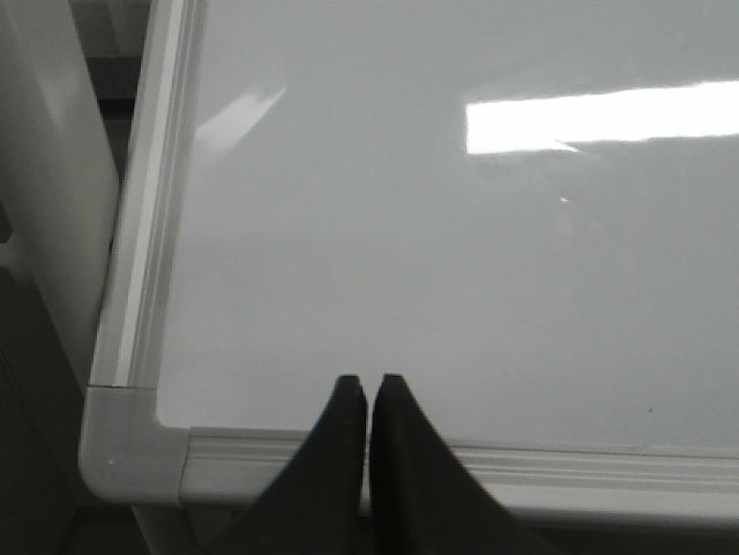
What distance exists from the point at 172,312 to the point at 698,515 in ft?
0.514

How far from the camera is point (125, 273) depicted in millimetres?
174

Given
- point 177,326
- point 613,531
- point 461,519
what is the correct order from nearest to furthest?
point 461,519 < point 613,531 < point 177,326

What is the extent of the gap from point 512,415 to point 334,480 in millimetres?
97

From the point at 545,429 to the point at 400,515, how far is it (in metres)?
0.103

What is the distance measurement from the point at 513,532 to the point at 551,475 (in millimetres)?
101

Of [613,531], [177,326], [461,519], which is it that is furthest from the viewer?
[177,326]

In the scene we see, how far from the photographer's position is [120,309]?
0.563ft

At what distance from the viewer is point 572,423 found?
0.159 meters

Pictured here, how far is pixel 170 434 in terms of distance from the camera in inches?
6.40

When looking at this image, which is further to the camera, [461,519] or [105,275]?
[105,275]

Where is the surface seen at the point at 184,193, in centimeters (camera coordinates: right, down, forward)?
(-5.9, -1.9, 18.2)

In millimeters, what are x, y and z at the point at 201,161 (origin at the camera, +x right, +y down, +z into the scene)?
(-54, -30, 184)

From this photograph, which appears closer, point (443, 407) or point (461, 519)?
point (461, 519)

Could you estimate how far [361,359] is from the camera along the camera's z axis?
167 millimetres

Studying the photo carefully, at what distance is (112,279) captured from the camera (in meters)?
0.173

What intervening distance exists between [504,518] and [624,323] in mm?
114

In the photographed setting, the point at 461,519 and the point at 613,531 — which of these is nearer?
the point at 461,519

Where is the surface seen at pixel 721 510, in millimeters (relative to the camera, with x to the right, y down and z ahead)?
(92, 67, 150)

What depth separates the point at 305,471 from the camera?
0.078 meters

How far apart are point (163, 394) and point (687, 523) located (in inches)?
5.85

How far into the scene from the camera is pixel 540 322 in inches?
6.60

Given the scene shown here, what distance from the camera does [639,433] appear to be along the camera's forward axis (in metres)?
0.157
